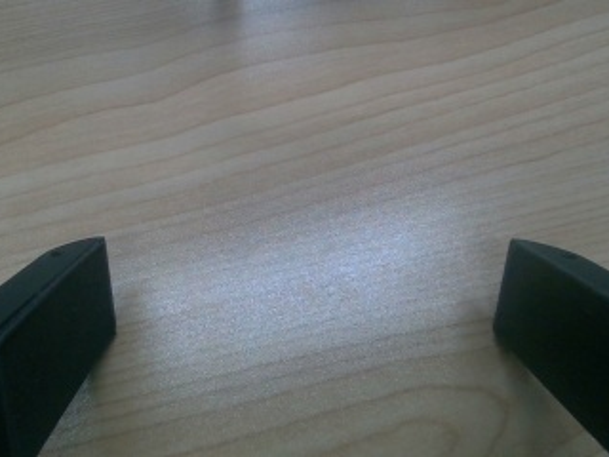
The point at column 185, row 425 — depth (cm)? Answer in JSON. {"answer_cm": 8.8}
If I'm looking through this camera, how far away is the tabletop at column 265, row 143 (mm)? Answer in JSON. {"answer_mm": 123}
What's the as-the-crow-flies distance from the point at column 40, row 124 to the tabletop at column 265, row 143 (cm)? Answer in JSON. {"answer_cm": 7.0}
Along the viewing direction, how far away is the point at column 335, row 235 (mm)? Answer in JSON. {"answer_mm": 111}
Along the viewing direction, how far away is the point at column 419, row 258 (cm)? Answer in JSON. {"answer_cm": 11.0}
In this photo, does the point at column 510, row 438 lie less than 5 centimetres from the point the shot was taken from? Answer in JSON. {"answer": false}
